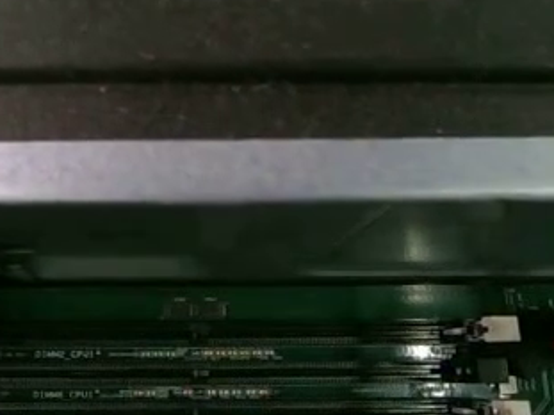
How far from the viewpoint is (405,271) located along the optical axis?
0.656ft

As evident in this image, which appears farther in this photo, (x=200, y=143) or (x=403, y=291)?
(x=403, y=291)

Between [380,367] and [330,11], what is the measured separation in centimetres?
15.7

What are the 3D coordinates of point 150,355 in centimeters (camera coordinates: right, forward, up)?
(-3.5, 19.4, -4.0)

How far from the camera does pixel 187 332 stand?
197mm

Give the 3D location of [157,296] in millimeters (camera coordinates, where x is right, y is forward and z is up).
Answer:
(-34, 197, -25)

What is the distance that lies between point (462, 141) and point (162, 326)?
0.15m

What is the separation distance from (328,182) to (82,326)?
0.15m

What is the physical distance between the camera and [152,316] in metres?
0.20

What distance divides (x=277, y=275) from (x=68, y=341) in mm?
60

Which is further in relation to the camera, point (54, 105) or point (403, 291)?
point (403, 291)

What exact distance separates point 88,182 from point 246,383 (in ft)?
0.49

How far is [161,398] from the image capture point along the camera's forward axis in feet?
0.63

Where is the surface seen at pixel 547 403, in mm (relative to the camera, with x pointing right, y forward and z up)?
(73, 210, -53)

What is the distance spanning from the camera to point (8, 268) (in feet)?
0.61

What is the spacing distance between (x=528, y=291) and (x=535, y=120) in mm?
164

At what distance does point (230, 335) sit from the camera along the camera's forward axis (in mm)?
199

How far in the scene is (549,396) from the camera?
0.21 meters

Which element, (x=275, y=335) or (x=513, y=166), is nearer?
(x=513, y=166)

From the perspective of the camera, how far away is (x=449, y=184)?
2.34 inches

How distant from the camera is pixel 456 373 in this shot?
0.662 feet
